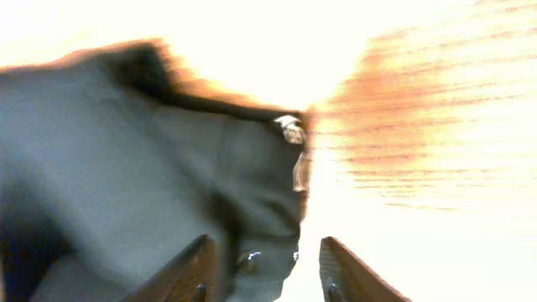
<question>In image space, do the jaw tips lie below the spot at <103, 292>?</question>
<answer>No.</answer>
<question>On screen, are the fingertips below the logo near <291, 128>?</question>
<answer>Yes.</answer>
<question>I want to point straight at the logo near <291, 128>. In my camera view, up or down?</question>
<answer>The gripper should go up.</answer>
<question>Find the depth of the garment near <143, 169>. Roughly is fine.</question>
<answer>Approximately 163 mm.</answer>
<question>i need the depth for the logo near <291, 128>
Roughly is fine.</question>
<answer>I'd say 169 mm.</answer>
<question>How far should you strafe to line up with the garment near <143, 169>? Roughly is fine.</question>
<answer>Estimate: 74 mm left.</answer>
